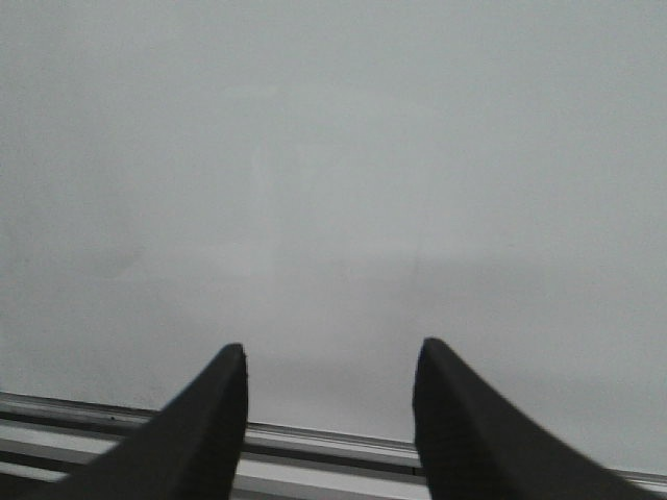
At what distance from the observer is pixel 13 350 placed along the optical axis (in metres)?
0.391

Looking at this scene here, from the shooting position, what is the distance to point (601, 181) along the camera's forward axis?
0.226 meters

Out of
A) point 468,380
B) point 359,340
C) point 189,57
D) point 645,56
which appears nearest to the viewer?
point 468,380

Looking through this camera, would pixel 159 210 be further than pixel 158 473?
Yes

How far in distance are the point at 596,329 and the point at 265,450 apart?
9.89 inches

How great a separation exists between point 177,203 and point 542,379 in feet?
0.743

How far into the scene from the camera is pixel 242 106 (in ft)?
0.822

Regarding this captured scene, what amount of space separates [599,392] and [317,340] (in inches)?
6.30

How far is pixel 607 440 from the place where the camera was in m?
0.296

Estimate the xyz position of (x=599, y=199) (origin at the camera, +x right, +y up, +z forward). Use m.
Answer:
(0.118, 0.018, 0.231)

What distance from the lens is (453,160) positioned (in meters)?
0.238

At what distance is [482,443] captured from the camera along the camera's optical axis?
2.90 inches

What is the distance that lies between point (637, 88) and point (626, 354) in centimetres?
13.8

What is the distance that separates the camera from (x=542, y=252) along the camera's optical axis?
250 millimetres

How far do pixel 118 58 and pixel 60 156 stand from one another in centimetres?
7.4

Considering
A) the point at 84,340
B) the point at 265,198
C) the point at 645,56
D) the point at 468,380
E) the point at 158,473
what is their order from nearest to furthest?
the point at 158,473
the point at 468,380
the point at 645,56
the point at 265,198
the point at 84,340

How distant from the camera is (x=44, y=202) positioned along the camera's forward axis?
31.0 centimetres

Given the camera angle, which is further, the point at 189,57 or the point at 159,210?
the point at 159,210

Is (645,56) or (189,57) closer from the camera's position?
(645,56)

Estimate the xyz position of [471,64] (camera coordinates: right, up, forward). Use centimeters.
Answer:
(5.6, 7.4, 21.6)

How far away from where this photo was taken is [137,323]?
34.3cm

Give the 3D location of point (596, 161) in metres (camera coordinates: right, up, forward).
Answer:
(0.112, 0.033, 0.222)

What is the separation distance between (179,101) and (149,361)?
19.3cm
